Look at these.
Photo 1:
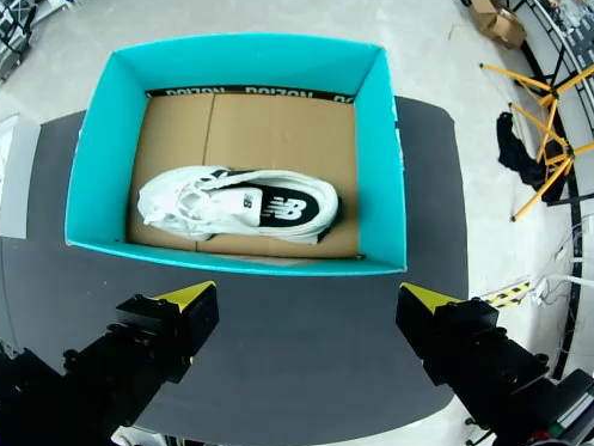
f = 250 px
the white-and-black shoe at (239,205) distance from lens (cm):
29.8
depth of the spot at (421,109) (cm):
42.4
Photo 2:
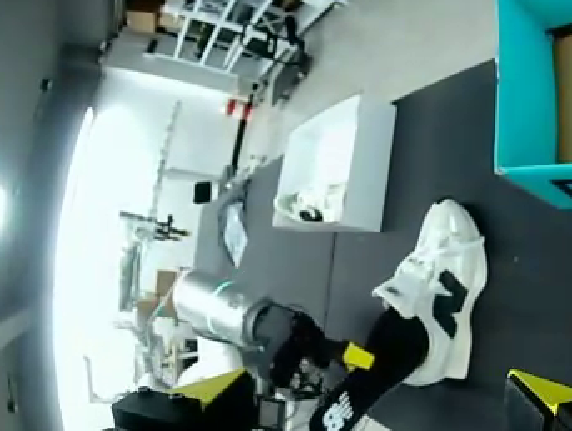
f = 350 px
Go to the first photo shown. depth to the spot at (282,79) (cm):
35.1
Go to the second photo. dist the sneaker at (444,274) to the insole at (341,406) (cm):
23.5
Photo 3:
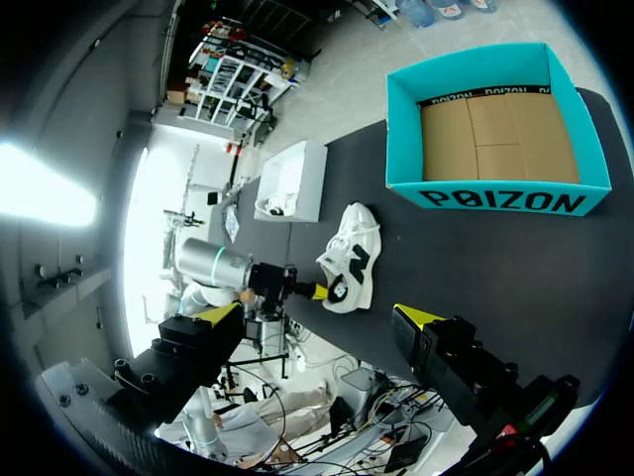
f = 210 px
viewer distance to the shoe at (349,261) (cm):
49.6
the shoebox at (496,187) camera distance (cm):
21.7
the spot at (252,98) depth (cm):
362.8
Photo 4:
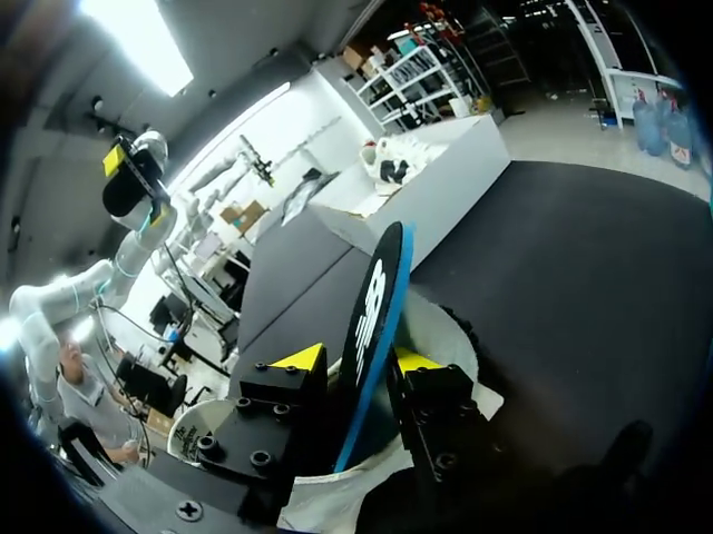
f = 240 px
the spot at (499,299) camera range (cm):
19.5
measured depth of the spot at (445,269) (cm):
27.1
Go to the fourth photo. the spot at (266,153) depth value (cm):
395.0
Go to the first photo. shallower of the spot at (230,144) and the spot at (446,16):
spot at (230,144)
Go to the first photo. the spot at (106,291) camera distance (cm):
36.2
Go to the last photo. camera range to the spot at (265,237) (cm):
136.7
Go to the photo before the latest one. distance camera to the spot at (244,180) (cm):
428.4
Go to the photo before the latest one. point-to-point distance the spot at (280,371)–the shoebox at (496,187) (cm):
285.3
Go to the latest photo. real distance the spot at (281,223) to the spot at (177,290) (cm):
130.5
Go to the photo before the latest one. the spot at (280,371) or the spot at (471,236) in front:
spot at (471,236)
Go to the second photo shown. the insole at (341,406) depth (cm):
40.4
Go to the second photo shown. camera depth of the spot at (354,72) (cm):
271.2
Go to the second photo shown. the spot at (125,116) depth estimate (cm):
479.3
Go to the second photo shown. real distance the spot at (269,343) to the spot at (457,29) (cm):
199.9
